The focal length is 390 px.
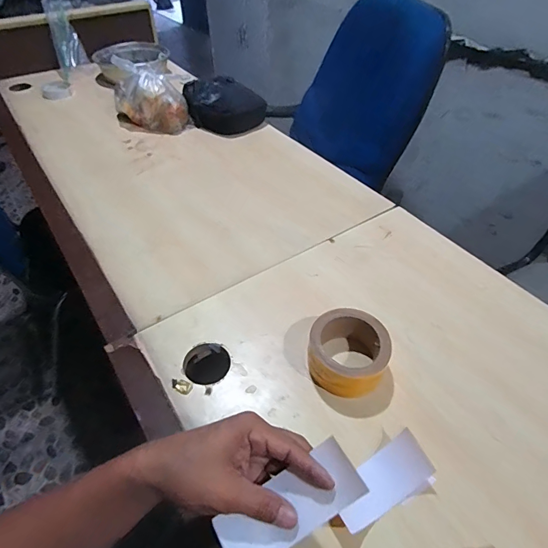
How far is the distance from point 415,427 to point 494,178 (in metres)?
1.221

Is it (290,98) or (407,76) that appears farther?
(290,98)

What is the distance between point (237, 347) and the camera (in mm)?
545

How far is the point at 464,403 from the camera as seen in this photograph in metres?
0.484

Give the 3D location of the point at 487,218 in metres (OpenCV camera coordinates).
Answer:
(0.777, -0.204, 1.429)

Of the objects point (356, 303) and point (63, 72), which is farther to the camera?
point (63, 72)

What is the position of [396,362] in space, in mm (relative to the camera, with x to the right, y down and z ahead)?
(164, 119, 525)

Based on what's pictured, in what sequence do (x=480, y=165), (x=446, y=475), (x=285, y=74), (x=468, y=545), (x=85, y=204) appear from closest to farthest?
(x=468, y=545), (x=446, y=475), (x=85, y=204), (x=480, y=165), (x=285, y=74)

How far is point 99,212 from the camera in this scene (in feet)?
2.552

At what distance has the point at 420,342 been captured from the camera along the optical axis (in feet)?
1.806

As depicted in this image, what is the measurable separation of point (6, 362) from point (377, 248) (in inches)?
58.16

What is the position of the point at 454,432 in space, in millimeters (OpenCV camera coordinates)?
(214, 187, 464)

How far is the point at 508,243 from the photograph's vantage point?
4.507ft

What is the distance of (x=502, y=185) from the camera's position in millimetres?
1369

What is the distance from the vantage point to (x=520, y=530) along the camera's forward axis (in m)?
0.392

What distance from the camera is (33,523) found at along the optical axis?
0.315 m

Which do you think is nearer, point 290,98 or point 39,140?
point 39,140

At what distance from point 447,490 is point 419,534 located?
2.25 inches

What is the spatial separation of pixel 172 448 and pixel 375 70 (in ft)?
3.998

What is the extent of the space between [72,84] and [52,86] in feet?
0.204

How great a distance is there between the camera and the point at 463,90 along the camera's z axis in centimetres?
136.2

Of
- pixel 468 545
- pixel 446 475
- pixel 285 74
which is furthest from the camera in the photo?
pixel 285 74

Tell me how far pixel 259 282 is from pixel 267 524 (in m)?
0.367
